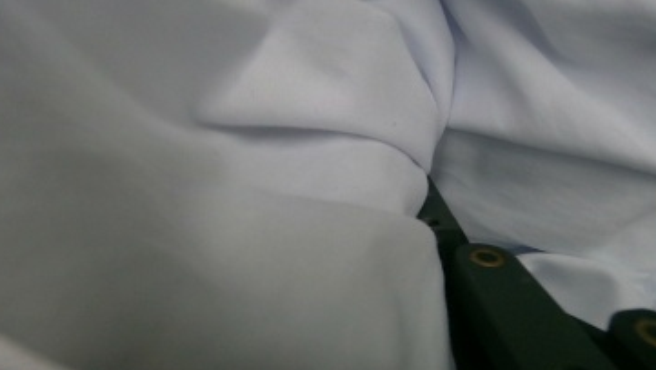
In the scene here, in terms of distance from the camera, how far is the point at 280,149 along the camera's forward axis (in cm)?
9.8

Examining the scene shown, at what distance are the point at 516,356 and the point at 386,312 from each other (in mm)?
22

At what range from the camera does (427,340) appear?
7.0 centimetres

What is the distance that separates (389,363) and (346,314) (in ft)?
0.04

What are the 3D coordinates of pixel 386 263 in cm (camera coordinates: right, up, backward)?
(1.1, -1.5, -7.5)

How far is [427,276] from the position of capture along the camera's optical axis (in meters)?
0.07

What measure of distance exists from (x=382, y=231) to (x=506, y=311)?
0.03 metres

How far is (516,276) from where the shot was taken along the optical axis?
0.224 feet

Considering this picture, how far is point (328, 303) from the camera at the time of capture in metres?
0.07

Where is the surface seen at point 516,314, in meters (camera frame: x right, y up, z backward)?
(0.029, -0.020, -0.061)

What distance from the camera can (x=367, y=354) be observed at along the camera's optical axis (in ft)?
0.22

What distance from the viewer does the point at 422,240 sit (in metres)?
0.08

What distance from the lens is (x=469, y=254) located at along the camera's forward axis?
7.4 cm

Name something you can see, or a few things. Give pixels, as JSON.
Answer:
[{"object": "white garment", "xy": [220, 138]}]
